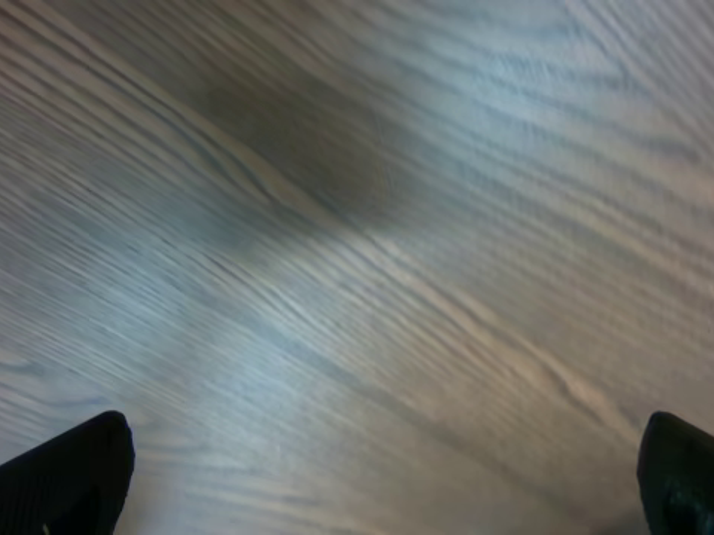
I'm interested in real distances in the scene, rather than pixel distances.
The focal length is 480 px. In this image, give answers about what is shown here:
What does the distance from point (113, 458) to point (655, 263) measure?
0.816ft

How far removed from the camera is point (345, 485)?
30.0cm

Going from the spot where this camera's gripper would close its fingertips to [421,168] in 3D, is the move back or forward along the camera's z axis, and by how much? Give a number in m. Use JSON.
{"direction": "forward", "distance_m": 0.122}

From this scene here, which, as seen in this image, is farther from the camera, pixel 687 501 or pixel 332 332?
pixel 332 332

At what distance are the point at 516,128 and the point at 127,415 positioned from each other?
25.5cm

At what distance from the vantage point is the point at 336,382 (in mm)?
267

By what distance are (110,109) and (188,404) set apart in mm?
158

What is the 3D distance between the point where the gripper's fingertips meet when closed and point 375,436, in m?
0.200

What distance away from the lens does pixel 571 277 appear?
0.790 feet

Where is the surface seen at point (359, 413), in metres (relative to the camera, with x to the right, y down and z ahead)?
(0.002, 0.084, 0.277)

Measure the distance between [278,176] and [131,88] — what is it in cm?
6.9

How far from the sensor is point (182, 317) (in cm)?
24.9

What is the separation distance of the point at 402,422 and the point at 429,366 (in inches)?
1.65

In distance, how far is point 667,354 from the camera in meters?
0.261

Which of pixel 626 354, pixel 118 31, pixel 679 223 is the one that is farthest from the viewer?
pixel 626 354

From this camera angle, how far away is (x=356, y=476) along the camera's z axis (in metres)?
0.297

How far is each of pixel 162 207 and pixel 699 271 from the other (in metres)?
0.268

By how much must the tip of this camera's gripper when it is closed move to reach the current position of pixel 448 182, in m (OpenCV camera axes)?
(0.039, -0.073, 0.125)

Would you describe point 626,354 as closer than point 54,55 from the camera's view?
No

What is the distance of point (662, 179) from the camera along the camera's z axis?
0.721ft

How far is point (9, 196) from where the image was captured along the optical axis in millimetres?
222

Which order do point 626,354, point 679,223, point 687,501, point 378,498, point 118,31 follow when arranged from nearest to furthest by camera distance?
point 687,501 → point 118,31 → point 679,223 → point 626,354 → point 378,498

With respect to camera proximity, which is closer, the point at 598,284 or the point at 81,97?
the point at 81,97

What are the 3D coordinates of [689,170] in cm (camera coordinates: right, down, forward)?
(15.6, -4.6, 21.8)

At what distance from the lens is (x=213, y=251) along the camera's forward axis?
23.4cm

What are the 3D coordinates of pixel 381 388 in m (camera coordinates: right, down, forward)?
(0.014, 0.068, 0.269)

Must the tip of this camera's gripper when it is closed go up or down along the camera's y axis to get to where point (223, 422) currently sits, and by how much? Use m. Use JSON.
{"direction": "down", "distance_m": 0.055}
